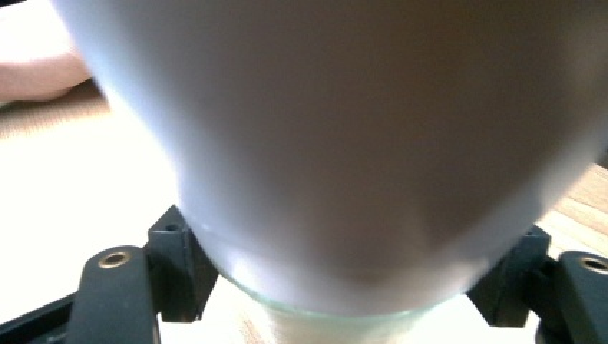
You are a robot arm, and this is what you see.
Find the depth of the point at (187,285). [metres] Return JSON.
=> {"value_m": 0.070}
Let me know the depth of the point at (187,280). [metres] Return JSON.
=> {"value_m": 0.070}
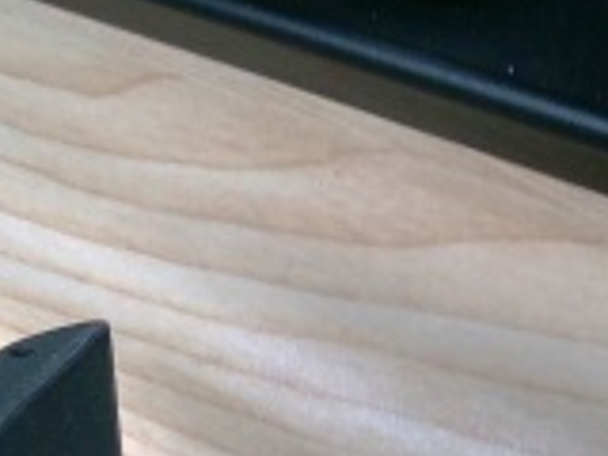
Find the depth of the point at (503,248). [metres] Return JSON.
=> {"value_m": 0.117}
Let me know the depth of the point at (260,203). [metres] Return JSON.
=> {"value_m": 0.132}
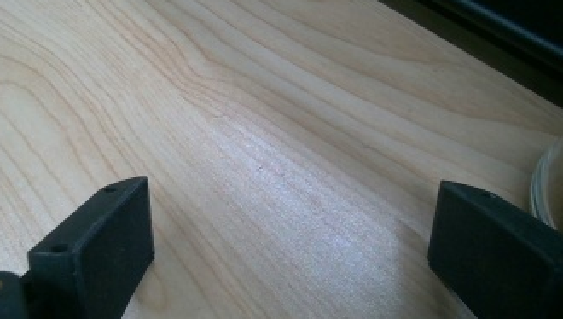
Find the depth of the point at (323,200). [metres] Return JSON.
=> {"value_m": 0.138}
Let me know the depth of the point at (400,285). [metres] Return JSON.
=> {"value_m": 0.125}
